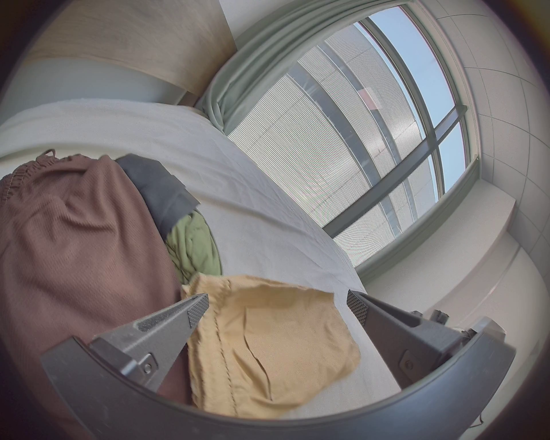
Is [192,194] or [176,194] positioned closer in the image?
[176,194]

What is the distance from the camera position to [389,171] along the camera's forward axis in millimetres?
1244

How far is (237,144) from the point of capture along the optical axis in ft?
3.38

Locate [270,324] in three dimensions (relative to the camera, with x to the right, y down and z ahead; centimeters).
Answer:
(-0.5, 15.7, 19.6)

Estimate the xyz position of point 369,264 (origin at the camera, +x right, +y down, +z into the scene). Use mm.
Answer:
(1193, 558, 1626)

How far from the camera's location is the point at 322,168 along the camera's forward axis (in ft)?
3.90

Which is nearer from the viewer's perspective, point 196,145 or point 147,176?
point 147,176

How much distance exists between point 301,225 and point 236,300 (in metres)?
0.71

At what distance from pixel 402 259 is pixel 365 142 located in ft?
5.48

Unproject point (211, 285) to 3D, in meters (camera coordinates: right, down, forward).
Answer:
(-0.062, 0.065, 0.133)

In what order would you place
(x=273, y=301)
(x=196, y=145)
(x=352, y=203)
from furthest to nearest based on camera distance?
(x=352, y=203)
(x=196, y=145)
(x=273, y=301)

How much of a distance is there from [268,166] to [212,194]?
2.902 ft

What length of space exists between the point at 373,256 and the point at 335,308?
1.62 metres

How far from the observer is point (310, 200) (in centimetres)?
135.4

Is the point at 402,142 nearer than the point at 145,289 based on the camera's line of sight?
No

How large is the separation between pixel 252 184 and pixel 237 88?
25.65 inches

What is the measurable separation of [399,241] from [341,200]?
988 millimetres

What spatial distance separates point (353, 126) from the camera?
3.309 ft

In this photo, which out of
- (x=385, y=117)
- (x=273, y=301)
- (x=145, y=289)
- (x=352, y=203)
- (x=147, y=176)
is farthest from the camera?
(x=352, y=203)

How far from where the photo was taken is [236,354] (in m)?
0.12

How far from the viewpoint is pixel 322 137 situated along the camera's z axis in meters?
1.04

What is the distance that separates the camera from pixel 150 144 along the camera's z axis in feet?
0.85

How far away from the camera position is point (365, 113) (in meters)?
0.94
